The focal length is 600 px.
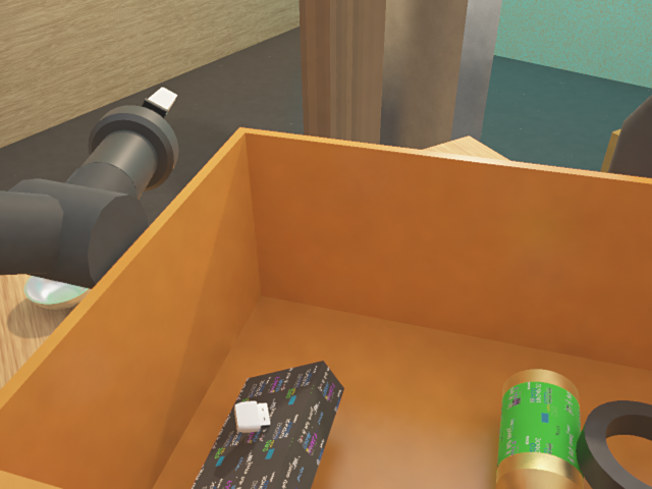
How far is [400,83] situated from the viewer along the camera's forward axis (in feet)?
5.82

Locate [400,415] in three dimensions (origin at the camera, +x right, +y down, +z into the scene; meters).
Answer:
(0.073, 0.167, 0.586)

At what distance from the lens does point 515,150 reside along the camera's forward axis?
9.026 feet

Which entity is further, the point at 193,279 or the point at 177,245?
the point at 193,279

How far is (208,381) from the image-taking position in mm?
611

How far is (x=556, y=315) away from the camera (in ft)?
2.04

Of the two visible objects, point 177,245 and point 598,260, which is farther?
point 598,260

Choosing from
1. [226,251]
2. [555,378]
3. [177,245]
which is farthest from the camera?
[226,251]

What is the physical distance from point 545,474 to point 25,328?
569 millimetres

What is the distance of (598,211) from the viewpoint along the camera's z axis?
1.773 feet

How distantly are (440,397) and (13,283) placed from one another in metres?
0.54

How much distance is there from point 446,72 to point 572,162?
132.8cm

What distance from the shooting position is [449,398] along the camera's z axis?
0.60 metres

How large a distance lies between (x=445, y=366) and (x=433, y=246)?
13.0 cm

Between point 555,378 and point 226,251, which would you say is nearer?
point 555,378

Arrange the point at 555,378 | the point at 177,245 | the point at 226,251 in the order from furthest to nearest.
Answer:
the point at 226,251 > the point at 555,378 > the point at 177,245

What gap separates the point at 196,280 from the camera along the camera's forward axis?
0.55 metres

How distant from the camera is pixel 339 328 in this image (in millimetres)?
682

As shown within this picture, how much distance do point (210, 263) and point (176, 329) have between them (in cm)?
7.5

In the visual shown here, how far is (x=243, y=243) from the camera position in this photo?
645 millimetres

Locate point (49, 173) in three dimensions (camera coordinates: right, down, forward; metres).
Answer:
(-1.209, -0.310, 2.625)

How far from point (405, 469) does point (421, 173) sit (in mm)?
271

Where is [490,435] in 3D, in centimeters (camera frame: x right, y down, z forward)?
(15.5, 18.0, 56.7)
